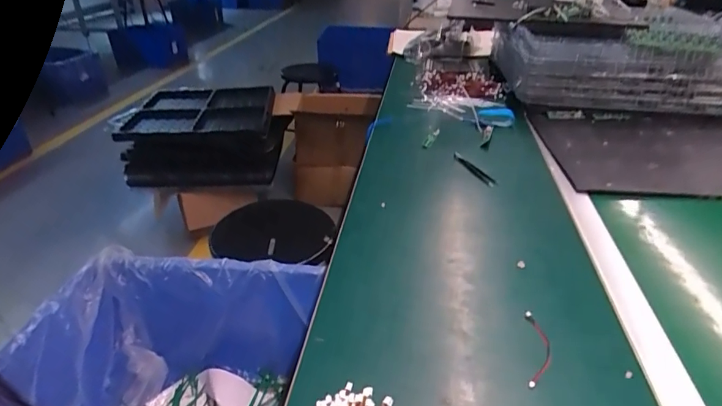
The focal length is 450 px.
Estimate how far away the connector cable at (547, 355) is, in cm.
48.1
